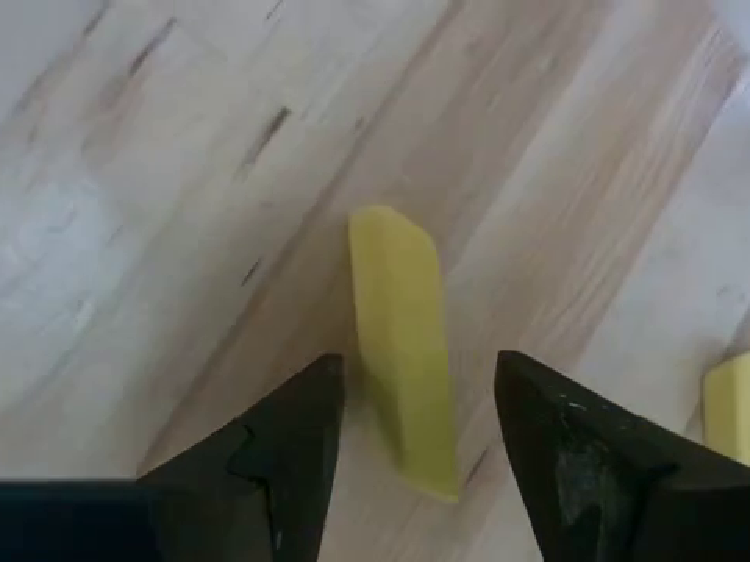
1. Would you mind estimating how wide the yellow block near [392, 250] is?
Approx. 1.7 cm
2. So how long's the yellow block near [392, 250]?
Approx. 5.6 cm
